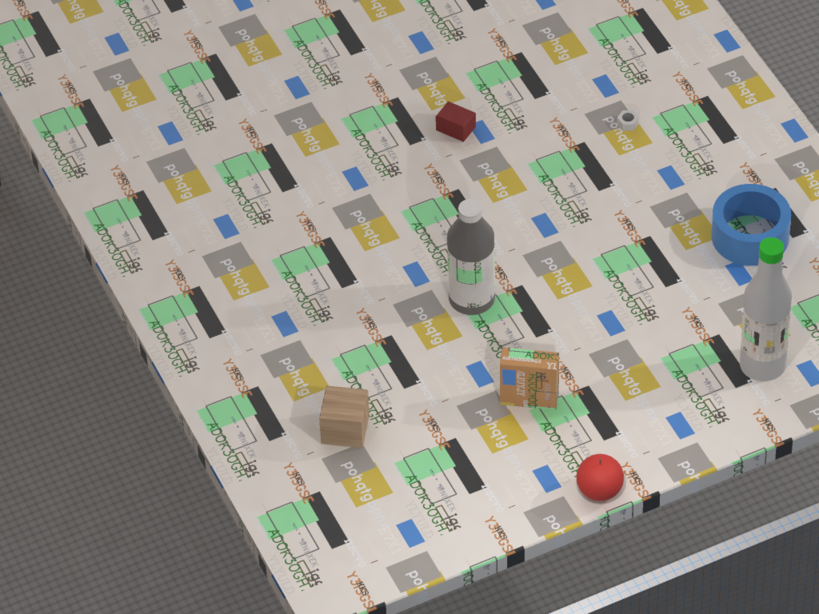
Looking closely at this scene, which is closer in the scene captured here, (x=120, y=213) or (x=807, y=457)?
(x=120, y=213)

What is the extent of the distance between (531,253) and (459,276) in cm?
15.7

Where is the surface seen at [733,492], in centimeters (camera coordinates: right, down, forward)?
(48.2, 27.6, 549.2)

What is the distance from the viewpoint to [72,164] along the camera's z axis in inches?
198.55

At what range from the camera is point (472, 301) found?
15.850 ft

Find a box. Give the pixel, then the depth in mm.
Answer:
(529, 378), 4703 mm

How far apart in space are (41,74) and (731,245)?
39.69 inches

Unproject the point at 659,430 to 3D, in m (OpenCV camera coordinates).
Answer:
(0.319, 0.158, 4.720)

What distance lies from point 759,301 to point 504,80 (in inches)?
25.15

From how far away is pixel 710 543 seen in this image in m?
5.433

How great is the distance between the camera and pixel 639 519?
5.465 m

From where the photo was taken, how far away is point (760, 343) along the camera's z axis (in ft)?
15.454

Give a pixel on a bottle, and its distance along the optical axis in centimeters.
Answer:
(471, 261), 476.9 centimeters

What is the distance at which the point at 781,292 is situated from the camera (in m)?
4.653

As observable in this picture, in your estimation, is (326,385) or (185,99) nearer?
(326,385)

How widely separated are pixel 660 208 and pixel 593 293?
0.176 meters

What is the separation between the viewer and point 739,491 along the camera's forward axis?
18.023 ft

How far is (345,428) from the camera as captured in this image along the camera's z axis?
4686mm

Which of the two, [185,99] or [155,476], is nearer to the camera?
[185,99]
